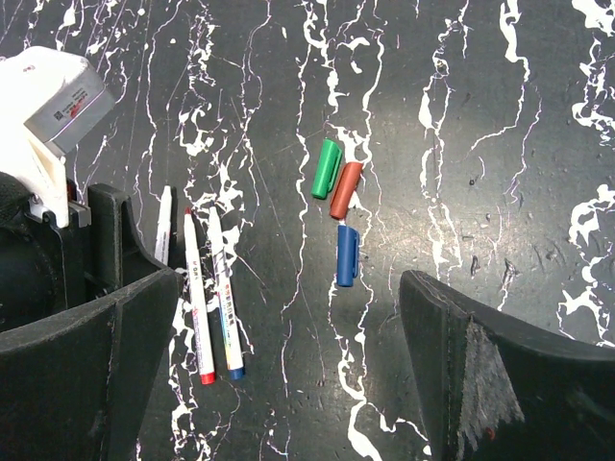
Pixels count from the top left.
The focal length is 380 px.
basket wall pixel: basket wall not visible
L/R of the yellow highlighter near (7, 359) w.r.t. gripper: yellow highlighter not found
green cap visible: YES
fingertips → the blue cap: 11.7 cm
